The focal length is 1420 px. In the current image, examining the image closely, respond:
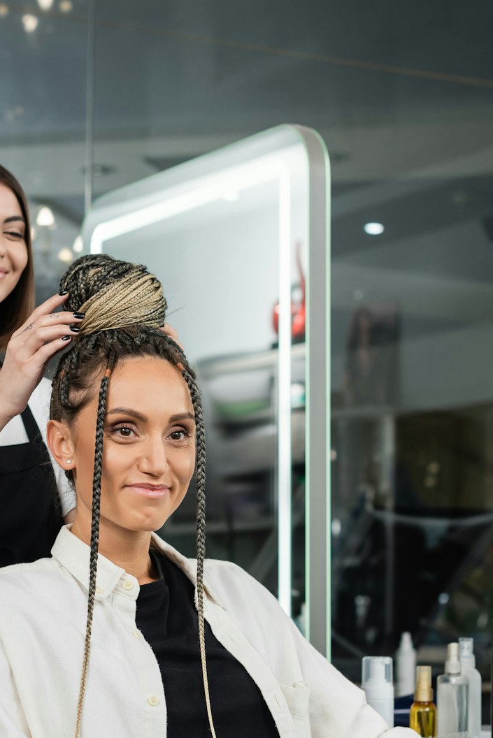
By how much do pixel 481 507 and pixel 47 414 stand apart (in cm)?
351

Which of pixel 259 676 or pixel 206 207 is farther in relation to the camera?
pixel 206 207

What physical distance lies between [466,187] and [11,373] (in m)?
3.97

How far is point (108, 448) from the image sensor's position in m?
1.68

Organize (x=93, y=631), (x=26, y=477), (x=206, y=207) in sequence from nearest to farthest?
(x=93, y=631) → (x=26, y=477) → (x=206, y=207)

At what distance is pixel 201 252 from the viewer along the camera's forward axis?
2.70 metres

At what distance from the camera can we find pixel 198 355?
9.94ft

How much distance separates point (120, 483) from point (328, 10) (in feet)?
12.2

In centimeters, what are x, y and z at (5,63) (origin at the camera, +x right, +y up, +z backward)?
(-74, 93, -440)

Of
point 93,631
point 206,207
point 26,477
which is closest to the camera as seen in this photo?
point 93,631

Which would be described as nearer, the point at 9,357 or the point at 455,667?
the point at 9,357

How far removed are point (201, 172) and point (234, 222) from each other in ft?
0.46

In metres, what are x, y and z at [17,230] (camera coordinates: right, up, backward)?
(-0.33, 0.20, -2.07)

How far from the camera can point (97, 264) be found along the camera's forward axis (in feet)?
6.03

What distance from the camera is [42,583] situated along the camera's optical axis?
1669 millimetres

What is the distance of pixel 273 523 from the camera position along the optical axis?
304cm

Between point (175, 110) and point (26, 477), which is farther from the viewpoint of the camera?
point (175, 110)

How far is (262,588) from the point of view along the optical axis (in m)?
1.90

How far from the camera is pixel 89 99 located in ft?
14.9

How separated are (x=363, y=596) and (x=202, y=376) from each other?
1710mm

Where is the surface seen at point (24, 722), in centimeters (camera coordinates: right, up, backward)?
(-25, -39, -155)

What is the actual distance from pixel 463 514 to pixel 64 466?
3.71m

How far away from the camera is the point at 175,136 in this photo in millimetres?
4728
